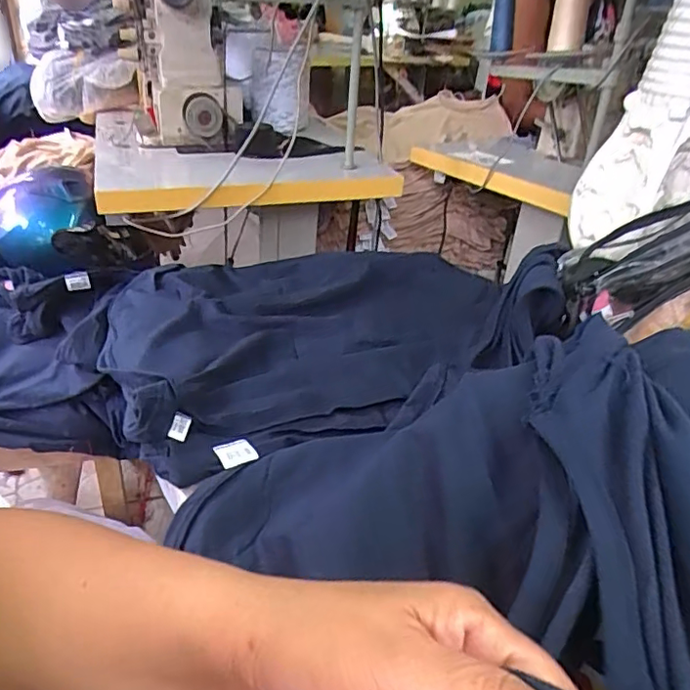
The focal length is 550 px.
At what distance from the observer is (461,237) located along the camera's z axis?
1579 millimetres

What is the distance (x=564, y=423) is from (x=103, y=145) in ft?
3.793

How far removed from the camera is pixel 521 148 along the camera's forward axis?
1415mm

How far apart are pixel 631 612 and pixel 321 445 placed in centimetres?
28.2

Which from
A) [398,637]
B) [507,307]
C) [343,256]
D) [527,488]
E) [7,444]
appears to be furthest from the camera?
[343,256]

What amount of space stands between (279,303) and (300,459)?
33.4 centimetres

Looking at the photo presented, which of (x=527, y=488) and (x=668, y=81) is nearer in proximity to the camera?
(x=527, y=488)

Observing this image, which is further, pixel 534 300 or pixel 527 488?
pixel 534 300

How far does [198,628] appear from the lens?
0.189 m

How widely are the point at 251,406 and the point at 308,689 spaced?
40.5cm

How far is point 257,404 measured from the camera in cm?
56.2

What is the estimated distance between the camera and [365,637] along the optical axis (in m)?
0.163

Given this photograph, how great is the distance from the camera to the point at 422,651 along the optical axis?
160 millimetres

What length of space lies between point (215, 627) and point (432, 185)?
54.17 inches

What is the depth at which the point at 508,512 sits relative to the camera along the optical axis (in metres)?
0.325

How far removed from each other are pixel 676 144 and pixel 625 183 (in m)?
0.061

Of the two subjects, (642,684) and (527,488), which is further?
(527,488)

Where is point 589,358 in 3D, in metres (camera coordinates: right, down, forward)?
(0.155, 0.009, 0.367)

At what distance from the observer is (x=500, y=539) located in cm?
32.4

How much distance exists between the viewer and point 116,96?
124.3 cm

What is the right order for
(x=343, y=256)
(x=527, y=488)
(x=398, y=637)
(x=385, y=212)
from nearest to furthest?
1. (x=398, y=637)
2. (x=527, y=488)
3. (x=343, y=256)
4. (x=385, y=212)

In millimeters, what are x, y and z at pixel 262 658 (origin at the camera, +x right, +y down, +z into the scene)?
(-27, 104, 177)

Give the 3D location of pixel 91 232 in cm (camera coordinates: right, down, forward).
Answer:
(-49.8, -22.1, 105.8)
